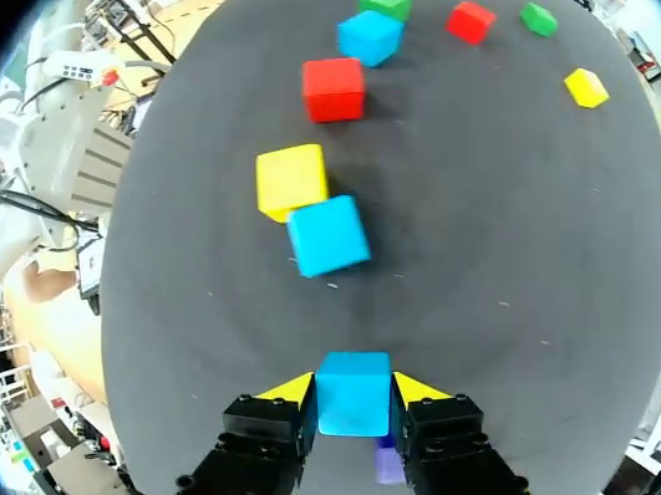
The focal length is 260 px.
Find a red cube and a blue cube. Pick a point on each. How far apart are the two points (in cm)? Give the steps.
Red cube: at (334, 87), depth ≈ 11.0 cm
Blue cube: at (325, 230), depth ≈ 11.2 cm
Gap in the image plane ≈ 8.0 cm
Depth gap = 11.2 - 11.0 = 0.2 cm
Distance = √(gap in the image plane² + depth gap²) = √(8.0² + 0.2²) = 8.0 cm
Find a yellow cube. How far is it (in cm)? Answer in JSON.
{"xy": [289, 174], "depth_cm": 11.0}
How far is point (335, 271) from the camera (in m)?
0.144
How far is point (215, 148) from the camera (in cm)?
13.8
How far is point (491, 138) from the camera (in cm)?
14.3
